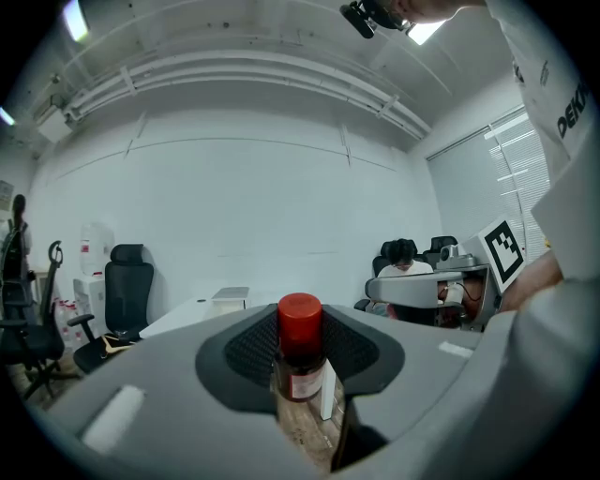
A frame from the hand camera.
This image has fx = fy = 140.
Need depth of the small bottle at (301, 343) from the camera. Round it. Answer in a sentence.

The small bottle at (301, 343) appears at a camera distance of 10 centimetres.

between the point at (253, 150) and the point at (203, 185) which is further from camera
Answer in a sentence.

Comparing the point at (253, 150) with the point at (203, 185), the object at greater depth is the point at (253, 150).

Not the pixel distance, the real one: how far is the point at (286, 253) from the small bottle at (301, 343)? Round it. Answer in a sentence.

Between the point at (286, 253) and the small bottle at (301, 343), the distance is 105 centimetres.

